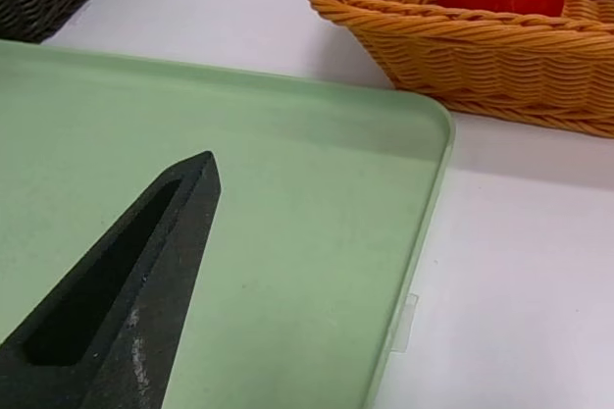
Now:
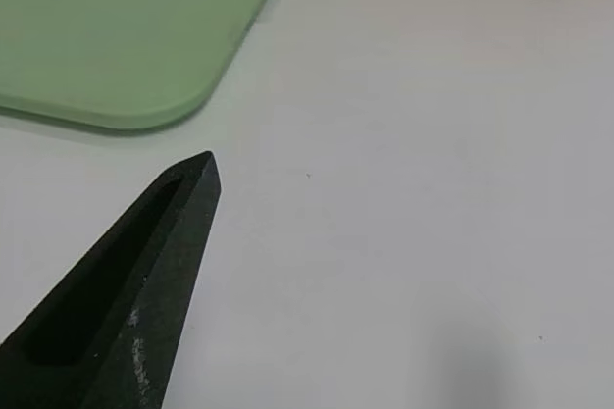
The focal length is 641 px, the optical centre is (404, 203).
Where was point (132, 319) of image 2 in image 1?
on the gripper
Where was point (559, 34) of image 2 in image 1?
out of view
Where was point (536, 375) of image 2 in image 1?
out of view
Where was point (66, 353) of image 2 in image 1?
on the gripper
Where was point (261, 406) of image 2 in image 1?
out of view
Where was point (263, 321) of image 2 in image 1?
out of view
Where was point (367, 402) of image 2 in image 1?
out of view
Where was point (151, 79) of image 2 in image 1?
out of view
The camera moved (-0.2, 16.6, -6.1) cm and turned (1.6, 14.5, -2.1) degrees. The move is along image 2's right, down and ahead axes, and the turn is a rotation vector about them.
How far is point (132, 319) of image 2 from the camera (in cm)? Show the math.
Match in image 1: it moves with the camera, so can't triangulate
Depth by eye ≈ 8.6 cm
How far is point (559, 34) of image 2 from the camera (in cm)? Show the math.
Match in image 1: out of view, so can't triangulate
Depth by eye ≈ 38.4 cm
